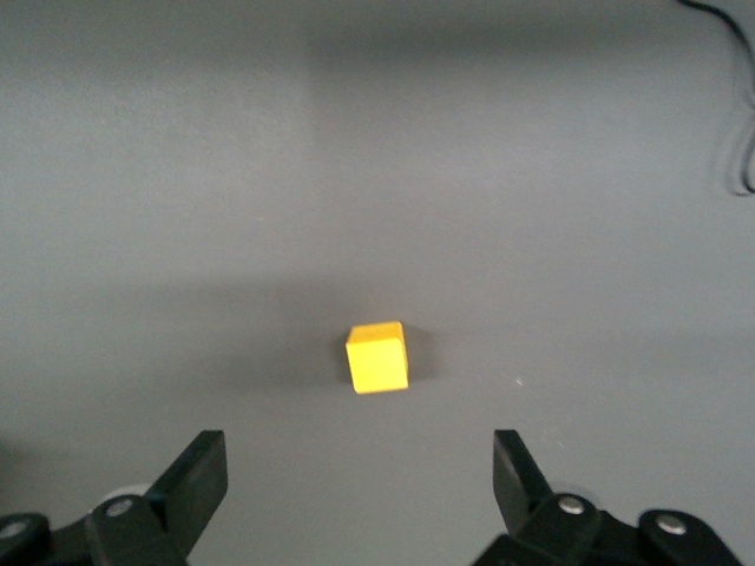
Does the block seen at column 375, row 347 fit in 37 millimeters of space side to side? no
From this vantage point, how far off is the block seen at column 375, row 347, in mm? 419
